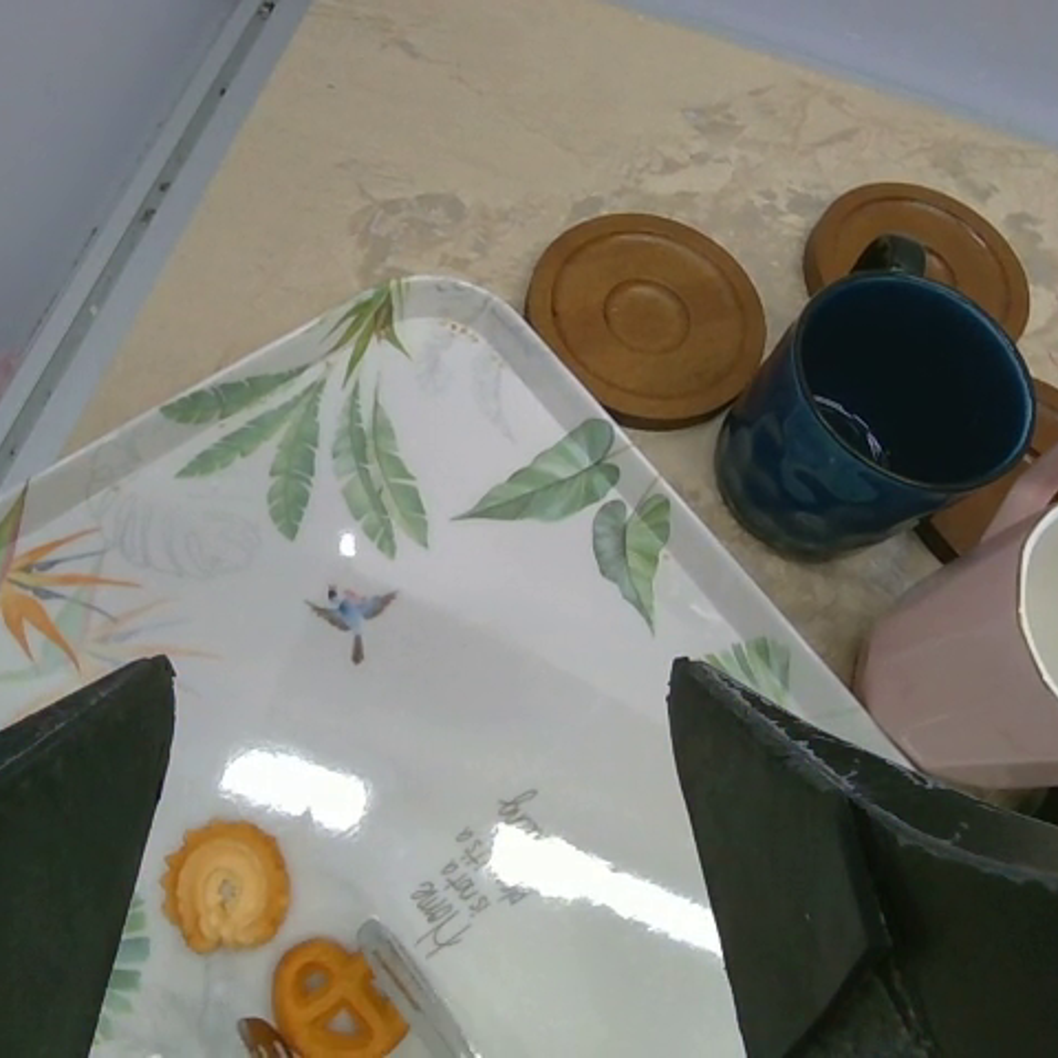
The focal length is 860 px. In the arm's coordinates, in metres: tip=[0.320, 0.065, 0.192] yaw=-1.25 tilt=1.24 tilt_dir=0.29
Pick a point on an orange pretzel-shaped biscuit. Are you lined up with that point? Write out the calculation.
Orange pretzel-shaped biscuit: pixel (331, 1008)
Spot straight below the gripper: (390, 788)
Error right in the image: about -0.017 m
Error up in the image: about -0.069 m
Image right, in the arm's axes = (cos(yaw), sin(yaw)) = (cos(-1.25), sin(-1.25)) = (0.315, -0.949)
Image up, in the arm's axes = (-sin(yaw), cos(yaw)) = (0.949, 0.315)
Move = error right * image right + error up * image up = -0.017 * (0.315, -0.949) + (-0.069) * (0.949, 0.315) = (-0.071, -0.006) m
Target = tip + move = (0.320, 0.065) + (-0.071, -0.006) = (0.249, 0.059) m
Length of the move = sqrt((-0.071)^2 + (-0.006)^2) = 0.071 m
Lined up (within 0.02 m)? 0.071 >= 0.02, so no
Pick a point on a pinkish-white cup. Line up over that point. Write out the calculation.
Pinkish-white cup: pixel (1008, 673)
Spot straight below the gripper: (390, 788)
Error right in the image: about 0.173 m
Error up in the image: about 0.024 m
Image right, in the arm's axes = (cos(yaw), sin(yaw)) = (cos(-1.25), sin(-1.25)) = (0.315, -0.949)
Image up, in the arm's axes = (-sin(yaw), cos(yaw)) = (0.949, 0.315)
Move = error right * image right + error up * image up = 0.173 * (0.315, -0.949) + 0.024 * (0.949, 0.315) = (0.077, -0.157) m
Target = tip + move = (0.320, 0.065) + (0.077, -0.157) = (0.397, -0.092) m
Length of the move = sqrt(0.077^2 + (-0.157)^2) = 0.175 m
Lined up before the move (within 0.02 m)? 0.175 >= 0.02, so no
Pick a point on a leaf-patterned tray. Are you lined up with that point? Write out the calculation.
Leaf-patterned tray: pixel (419, 585)
Spot straight below the gripper: (390, 788)
Error right in the image: about 0.008 m
Error up in the image: about 0.076 m
Image right, in the arm's axes = (cos(yaw), sin(yaw)) = (cos(-1.25), sin(-1.25)) = (0.315, -0.949)
Image up, in the arm's axes = (-sin(yaw), cos(yaw)) = (0.949, 0.315)
Move = error right * image right + error up * image up = 0.008 * (0.315, -0.949) + 0.076 * (0.949, 0.315) = (0.075, 0.016) m
Target = tip + move = (0.320, 0.065) + (0.075, 0.016) = (0.395, 0.081) m
Length of the move = sqrt(0.075^2 + 0.016^2) = 0.077 m
Lined up (within 0.02 m)? 0.077 >= 0.02, so no
